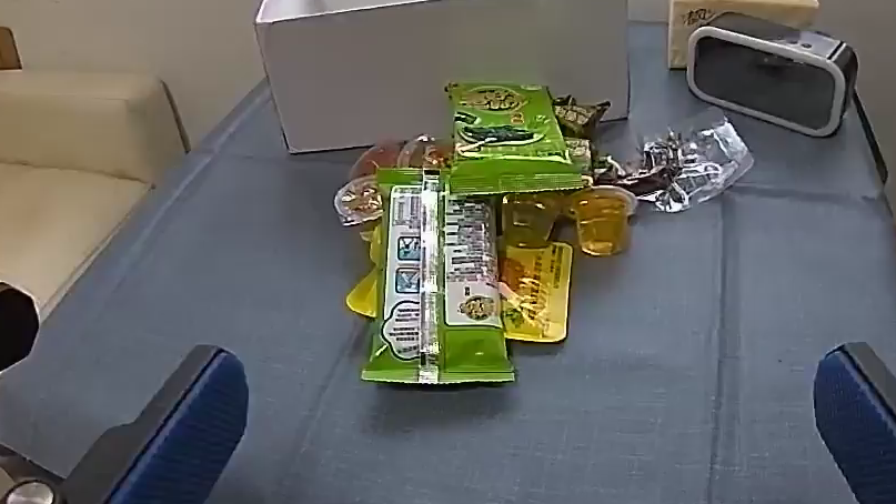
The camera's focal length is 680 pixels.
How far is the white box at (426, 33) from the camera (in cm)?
52.3
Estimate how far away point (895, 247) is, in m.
0.412
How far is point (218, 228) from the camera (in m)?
0.473
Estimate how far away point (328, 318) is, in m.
0.398
